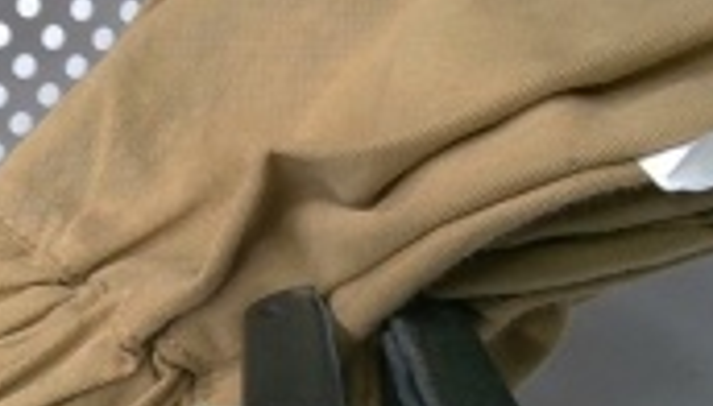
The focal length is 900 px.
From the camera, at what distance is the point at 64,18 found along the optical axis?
1.045ft

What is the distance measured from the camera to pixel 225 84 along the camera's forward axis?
119mm

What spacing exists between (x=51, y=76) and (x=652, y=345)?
222 mm

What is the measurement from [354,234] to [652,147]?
3.3cm

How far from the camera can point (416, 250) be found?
101mm

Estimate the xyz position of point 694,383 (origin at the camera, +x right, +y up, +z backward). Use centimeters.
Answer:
(8.4, -4.6, -23.3)

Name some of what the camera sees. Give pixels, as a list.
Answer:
- tan garment (540, 26)

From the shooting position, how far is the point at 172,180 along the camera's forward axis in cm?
11.5

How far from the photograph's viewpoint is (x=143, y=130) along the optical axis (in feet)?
0.393

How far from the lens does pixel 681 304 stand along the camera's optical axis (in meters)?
0.247

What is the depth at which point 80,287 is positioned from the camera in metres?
0.117

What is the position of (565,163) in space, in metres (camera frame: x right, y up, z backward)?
(0.021, 0.004, -0.094)

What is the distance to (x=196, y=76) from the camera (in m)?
0.120
